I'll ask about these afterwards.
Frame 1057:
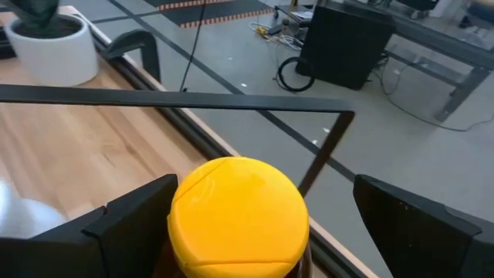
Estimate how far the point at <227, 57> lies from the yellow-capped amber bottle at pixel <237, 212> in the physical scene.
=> approximately 2.238 m
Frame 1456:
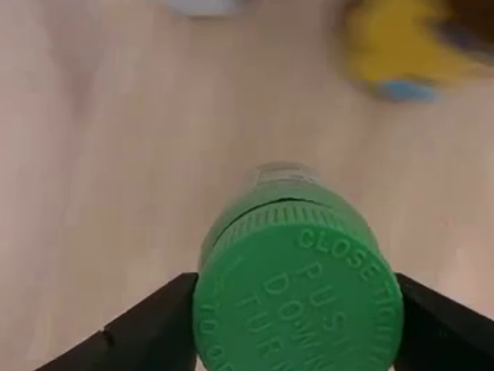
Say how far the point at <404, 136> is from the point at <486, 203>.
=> approximately 0.087 m
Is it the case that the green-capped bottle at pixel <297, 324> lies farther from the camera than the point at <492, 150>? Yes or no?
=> no
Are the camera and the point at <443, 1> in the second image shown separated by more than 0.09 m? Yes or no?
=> yes
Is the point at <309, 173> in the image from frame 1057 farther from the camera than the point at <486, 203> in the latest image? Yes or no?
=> no
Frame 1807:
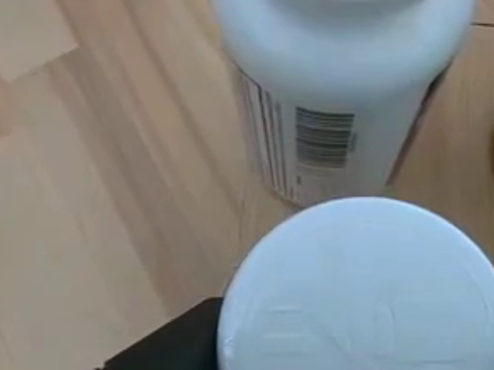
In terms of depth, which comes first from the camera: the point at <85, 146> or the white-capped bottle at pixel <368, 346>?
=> the white-capped bottle at pixel <368, 346>
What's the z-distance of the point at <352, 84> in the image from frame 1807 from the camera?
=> approximately 0.123 m
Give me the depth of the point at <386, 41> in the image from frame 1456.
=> approximately 0.171 m
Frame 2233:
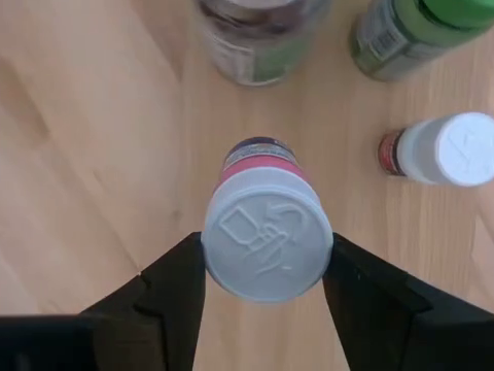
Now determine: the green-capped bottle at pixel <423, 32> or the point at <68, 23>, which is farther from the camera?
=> the point at <68, 23>
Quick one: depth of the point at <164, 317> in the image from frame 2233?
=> approximately 0.060 m
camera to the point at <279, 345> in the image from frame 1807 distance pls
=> approximately 0.086 m
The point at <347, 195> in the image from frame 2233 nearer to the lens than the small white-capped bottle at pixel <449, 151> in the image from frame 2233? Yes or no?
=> no
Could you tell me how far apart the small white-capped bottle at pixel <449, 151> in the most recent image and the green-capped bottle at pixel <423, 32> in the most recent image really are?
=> approximately 0.053 m
